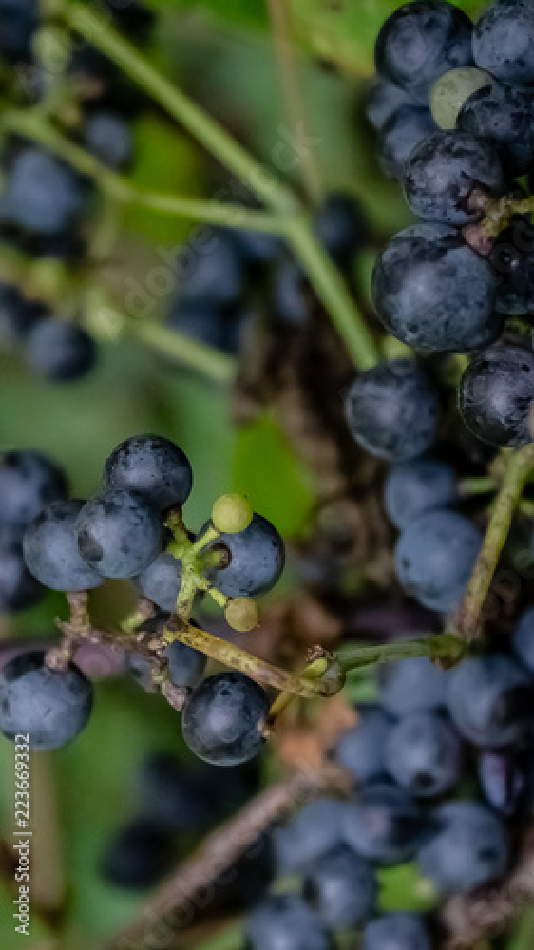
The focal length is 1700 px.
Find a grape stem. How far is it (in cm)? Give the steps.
Position in the image: (255, 664)
Edge pixels: (164, 631), (337, 692)
Span in pixels = √((337 − 164)² + (692 − 631)²) = 183 px
Real span ≈ 2.0 cm
Distance from the camera = focal length × real span ÷ span in pixels = 1700 × 2.0 ÷ 183 = 18.6 cm
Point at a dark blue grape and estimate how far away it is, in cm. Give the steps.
Position in the image: (436, 291)
Edge pixels: (392, 242), (483, 346)
Span in pixels = √((483 − 392)² + (346 − 242)²) = 138 px
Real span ≈ 1.5 cm
Distance from the camera = focal length × real span ÷ span in pixels = 1700 × 1.5 ÷ 138 = 18.5 cm
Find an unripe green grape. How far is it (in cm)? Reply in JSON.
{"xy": [455, 94], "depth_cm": 19.7}
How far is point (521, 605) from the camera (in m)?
0.233
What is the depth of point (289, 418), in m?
0.277
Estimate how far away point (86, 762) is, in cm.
27.5
